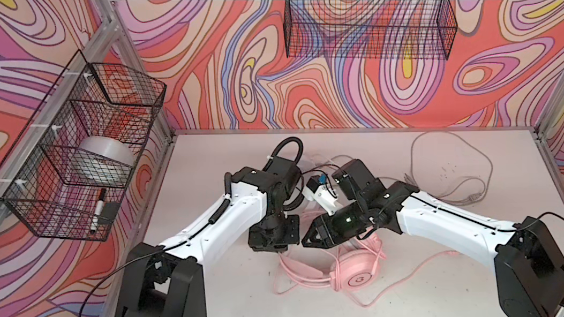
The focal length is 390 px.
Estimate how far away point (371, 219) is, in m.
0.664
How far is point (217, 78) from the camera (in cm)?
113.5
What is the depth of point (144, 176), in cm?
114.0
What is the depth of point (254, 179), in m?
0.640
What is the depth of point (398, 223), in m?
0.650
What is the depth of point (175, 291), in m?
0.453
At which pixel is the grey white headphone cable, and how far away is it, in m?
(491, 173), 1.141 m
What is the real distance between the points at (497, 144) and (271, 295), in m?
0.816
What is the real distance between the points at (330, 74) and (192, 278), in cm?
80.9
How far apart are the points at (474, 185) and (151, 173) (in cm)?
93.9
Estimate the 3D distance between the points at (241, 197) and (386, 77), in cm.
70.4
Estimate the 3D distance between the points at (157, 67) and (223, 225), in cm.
74.3
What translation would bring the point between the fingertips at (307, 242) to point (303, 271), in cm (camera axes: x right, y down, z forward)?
-0.3, 5.3, -4.1
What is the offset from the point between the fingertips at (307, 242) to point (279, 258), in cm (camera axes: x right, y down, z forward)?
-5.6, 3.1, -2.0
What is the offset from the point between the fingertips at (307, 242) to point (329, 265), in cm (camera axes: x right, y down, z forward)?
4.9, 4.1, -3.6
